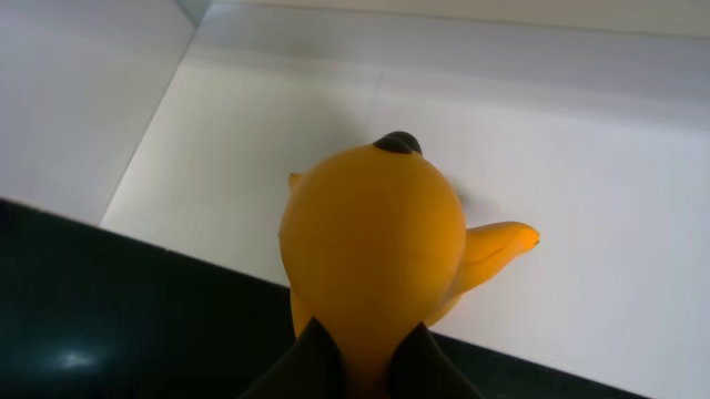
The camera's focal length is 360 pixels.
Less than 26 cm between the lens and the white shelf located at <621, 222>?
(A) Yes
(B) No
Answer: (A) Yes
